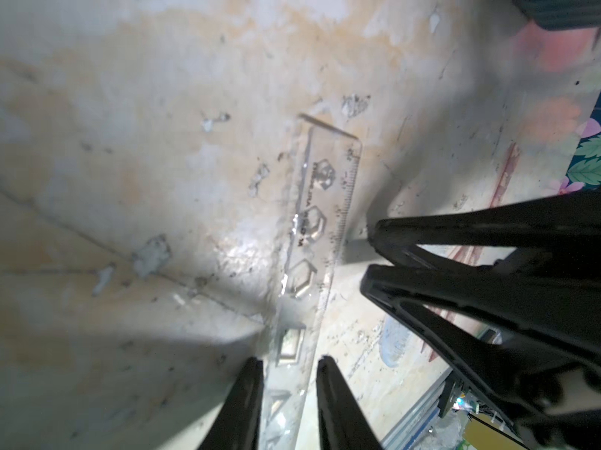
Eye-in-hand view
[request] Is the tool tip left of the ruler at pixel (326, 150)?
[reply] Yes
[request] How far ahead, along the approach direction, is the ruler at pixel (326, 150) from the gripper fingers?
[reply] Roughly 2.2 cm.
